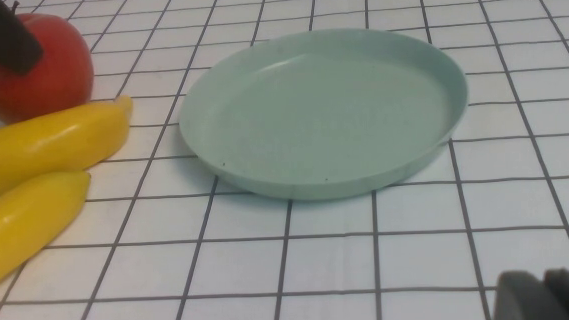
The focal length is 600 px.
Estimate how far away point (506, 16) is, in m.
0.53
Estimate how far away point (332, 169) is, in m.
0.37
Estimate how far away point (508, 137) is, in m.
0.39
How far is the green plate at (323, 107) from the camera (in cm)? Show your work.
Real span ≈ 18.8 cm
Opposite edges: (179, 115), (463, 115)
Apparent span = 463 - 179 = 284 px
Depth = focal length × real span / apparent span = 600 × 18.8 / 284 = 39.7 cm
